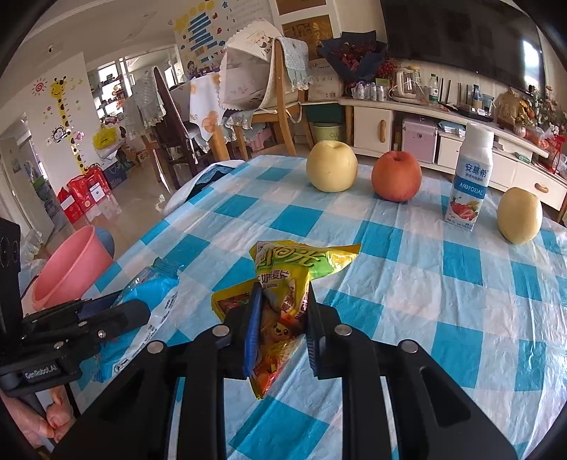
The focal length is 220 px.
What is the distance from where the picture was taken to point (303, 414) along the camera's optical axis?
11.9 centimetres

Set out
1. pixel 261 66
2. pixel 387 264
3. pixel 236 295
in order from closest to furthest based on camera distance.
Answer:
pixel 236 295
pixel 387 264
pixel 261 66

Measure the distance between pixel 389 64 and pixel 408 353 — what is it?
1.606 meters

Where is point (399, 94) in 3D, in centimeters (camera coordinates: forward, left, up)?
(95.8, -66.9, 82.0)

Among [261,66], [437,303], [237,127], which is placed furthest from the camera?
[237,127]

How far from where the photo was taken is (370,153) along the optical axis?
127.3cm

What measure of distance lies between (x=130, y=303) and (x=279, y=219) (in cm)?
22.1

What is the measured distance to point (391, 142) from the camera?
45.69 inches

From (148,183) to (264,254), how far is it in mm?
2500

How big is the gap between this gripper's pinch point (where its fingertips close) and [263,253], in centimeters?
2.9

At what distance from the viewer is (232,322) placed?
0.086 meters

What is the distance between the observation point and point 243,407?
5.00 inches

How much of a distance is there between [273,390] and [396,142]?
1418 mm

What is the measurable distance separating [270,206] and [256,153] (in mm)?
1569

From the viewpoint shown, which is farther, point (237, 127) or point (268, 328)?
point (237, 127)

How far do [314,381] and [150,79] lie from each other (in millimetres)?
1452

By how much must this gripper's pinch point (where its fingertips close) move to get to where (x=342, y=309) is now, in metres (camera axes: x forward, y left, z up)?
(0.055, -0.050, -0.031)

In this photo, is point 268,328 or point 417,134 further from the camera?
point 417,134

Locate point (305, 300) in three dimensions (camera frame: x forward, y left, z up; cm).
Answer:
(9.9, -1.0, -3.1)

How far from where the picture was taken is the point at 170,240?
0.305 metres

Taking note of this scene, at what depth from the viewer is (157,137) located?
1.310m

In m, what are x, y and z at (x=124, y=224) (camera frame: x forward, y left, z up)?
(1.471, 1.343, 0.078)

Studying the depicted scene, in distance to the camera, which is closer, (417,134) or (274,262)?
(274,262)

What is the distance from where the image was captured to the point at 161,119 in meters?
1.033

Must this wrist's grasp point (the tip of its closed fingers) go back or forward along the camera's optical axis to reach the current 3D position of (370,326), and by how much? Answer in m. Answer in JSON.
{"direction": "forward", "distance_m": 0.036}

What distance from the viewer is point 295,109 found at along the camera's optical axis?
136.3cm

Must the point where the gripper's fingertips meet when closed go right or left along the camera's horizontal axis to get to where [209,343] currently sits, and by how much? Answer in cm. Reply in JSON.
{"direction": "left", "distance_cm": 2.9}
